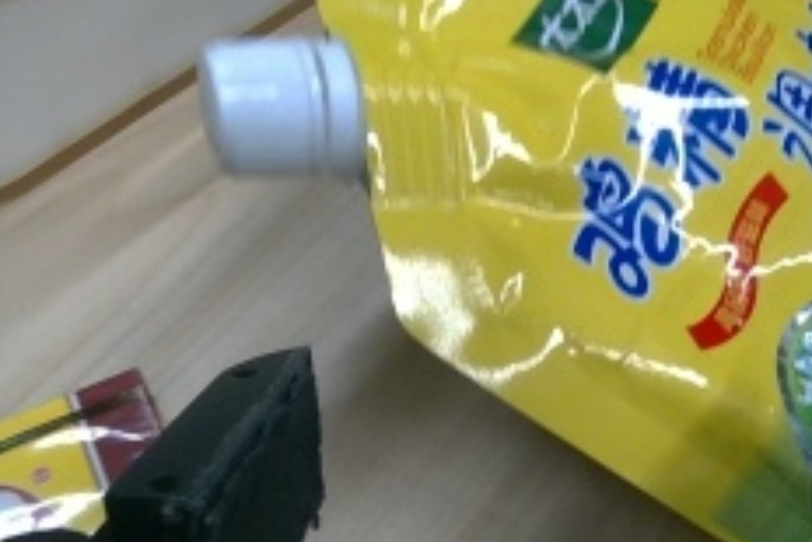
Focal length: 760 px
Prompt: The yellow spouted pouch stays put; if you carried the white cap at pixel (278, 82) there, would you move it right or left across the image?
Response: right

Prompt: Quick one: the white cap at pixel (278, 82) wider than 4.5 cm? (yes/no)
Response: No.

Prompt: can you tell me if the yellow spouted pouch is down or up from the white cap at pixel (278, 82) in the picture?
Response: down

